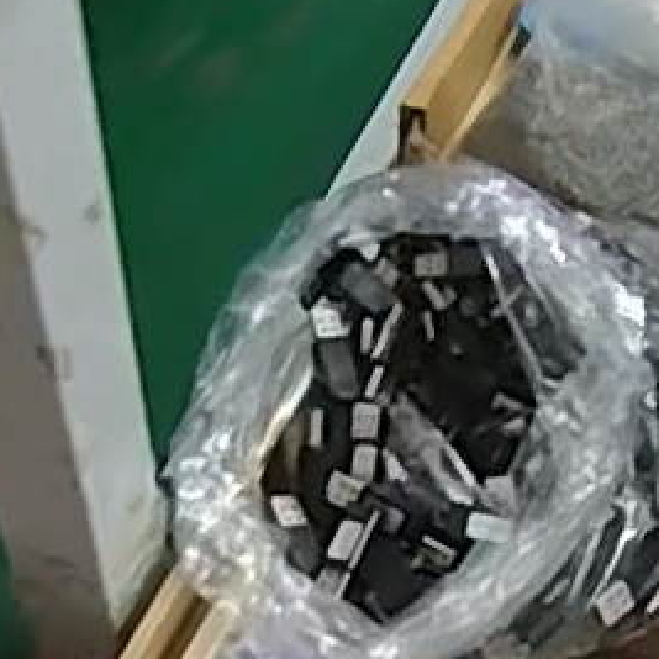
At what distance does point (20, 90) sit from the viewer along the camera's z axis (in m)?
0.347

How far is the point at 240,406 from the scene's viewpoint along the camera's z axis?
57.0 cm

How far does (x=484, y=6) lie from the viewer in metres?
0.782

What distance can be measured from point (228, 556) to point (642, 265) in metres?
0.218

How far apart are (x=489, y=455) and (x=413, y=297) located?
0.087 m

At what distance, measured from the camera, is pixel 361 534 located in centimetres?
57.7

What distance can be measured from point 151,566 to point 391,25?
43.3cm

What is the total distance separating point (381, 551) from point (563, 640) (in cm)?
8.3

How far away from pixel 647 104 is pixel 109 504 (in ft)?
1.085

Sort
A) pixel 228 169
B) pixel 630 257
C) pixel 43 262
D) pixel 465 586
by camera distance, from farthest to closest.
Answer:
pixel 228 169, pixel 630 257, pixel 465 586, pixel 43 262

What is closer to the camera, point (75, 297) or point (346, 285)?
point (75, 297)

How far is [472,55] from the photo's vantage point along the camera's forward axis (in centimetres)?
77.6

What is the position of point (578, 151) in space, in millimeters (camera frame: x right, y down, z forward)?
(120, -85, 658)

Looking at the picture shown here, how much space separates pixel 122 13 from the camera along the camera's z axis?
846 millimetres

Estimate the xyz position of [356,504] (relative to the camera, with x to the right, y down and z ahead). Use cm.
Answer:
(1.2, 7.2, 58.7)

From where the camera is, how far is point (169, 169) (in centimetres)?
79.3

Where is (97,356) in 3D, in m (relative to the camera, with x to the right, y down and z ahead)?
(-0.071, 0.008, 0.438)

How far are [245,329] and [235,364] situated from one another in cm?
1.4

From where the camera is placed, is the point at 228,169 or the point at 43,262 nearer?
the point at 43,262

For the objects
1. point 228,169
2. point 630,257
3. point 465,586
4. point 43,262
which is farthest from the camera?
point 228,169

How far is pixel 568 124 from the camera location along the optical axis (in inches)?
26.12

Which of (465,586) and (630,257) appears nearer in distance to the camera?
(465,586)

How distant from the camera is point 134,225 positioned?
77.0cm
